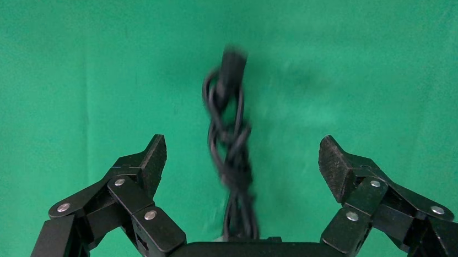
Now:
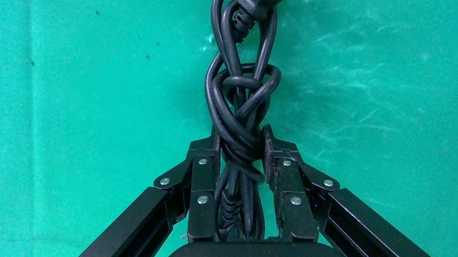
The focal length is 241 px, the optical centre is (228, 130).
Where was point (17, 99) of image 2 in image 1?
[82, 165]
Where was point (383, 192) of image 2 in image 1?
hidden
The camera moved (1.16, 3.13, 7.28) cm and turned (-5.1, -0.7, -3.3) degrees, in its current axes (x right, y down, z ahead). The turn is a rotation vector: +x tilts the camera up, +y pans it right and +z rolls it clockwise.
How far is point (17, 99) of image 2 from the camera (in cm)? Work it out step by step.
Match in image 1: (82, 165)
Lens distortion: small
Corrected for the turn = (82, 165) rotated by (5.1, 0.7, 3.3) degrees = (86, 135)
Parallax in x = 86 - 17 = 69 px
Pixels from centre = 86 - 228 = -142 px
Depth = (focal length * move right - pixels from centre * move ahead) / parallax = (241 * 1.16 - (-142) * 7.28) / 69 = (279.56 - (-1033.76)) / 69 = 1313.32 / 69 = 19.0 cm
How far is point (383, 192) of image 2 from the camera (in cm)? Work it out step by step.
Match in image 1: hidden, so can't triangulate
Depth by eye ~ 18.1 cm
